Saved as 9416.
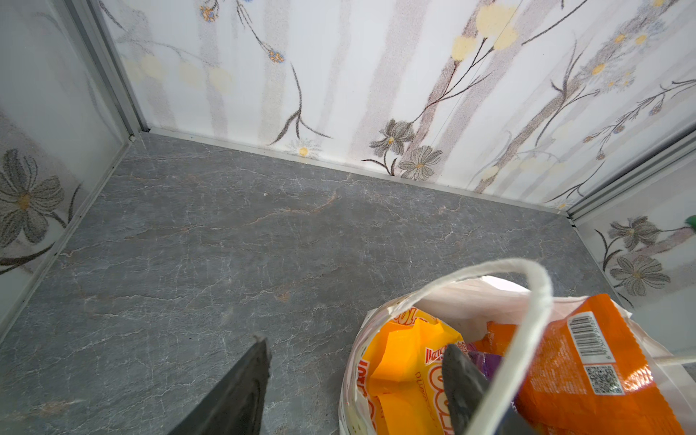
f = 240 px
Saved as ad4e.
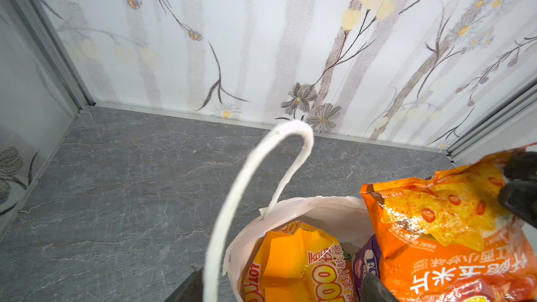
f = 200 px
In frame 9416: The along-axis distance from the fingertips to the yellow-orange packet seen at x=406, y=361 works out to 6 centimeters.
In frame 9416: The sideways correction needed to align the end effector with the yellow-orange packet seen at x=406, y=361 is 4 centimeters to the right.
